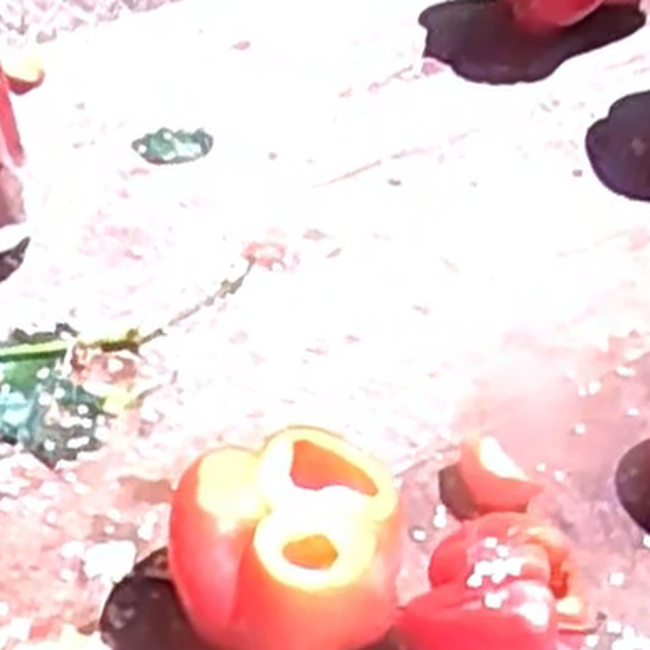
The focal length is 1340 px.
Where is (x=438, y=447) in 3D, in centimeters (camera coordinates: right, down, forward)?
(5.1, 5.5, 59.7)

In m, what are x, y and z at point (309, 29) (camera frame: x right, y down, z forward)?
(-0.010, -0.183, 0.834)

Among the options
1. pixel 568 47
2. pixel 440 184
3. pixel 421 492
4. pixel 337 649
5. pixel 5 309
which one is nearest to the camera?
pixel 337 649

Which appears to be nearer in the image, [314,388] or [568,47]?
[314,388]

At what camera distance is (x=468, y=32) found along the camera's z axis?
821 millimetres

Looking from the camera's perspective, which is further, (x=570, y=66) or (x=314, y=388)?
(x=570, y=66)

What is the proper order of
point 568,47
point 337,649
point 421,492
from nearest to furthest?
point 337,649 → point 421,492 → point 568,47

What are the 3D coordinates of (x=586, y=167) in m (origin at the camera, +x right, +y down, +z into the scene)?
(0.146, -0.088, 0.745)

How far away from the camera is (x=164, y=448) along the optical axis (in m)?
0.598

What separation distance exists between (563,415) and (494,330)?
68 millimetres

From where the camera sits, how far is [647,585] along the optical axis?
1.795 feet

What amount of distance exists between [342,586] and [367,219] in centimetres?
27.7

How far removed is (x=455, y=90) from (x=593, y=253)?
15.6 centimetres

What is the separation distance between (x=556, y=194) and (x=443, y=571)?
0.302 meters

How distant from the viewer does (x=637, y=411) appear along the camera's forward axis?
610 mm

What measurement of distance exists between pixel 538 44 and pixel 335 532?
16.34 inches

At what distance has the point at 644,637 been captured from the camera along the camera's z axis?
527 millimetres

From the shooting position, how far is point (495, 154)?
0.750 meters

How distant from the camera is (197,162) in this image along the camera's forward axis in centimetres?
74.0

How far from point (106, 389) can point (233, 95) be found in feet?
0.807

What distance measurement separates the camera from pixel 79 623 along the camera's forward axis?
0.539 meters

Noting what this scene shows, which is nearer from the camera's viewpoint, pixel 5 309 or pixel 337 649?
pixel 337 649

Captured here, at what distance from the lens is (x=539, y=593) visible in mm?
476
